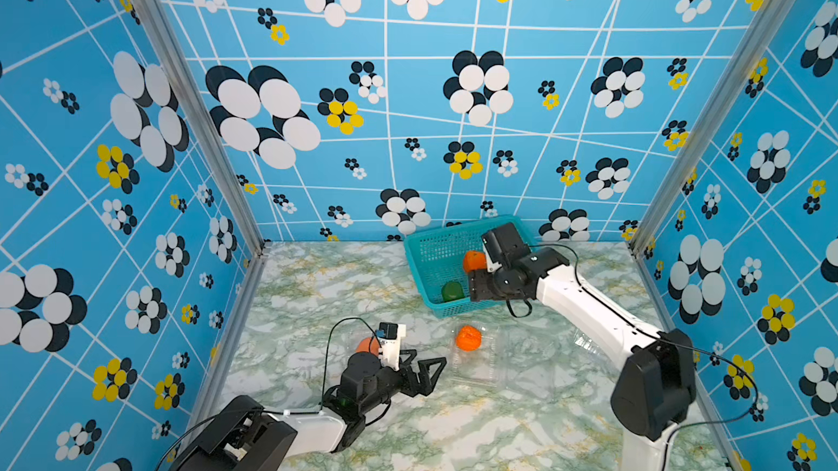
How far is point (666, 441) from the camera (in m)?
0.56
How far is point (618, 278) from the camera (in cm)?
114.6
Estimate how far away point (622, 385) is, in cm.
52.1
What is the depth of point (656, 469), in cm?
58.1
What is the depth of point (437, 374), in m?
0.80
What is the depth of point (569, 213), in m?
1.19
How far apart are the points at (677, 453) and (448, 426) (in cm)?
48.4
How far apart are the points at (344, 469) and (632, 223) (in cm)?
104.8
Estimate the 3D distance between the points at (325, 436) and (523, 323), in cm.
61.7
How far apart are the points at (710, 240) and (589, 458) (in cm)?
60.0
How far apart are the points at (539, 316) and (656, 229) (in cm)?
46.4
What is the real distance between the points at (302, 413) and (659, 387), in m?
0.48
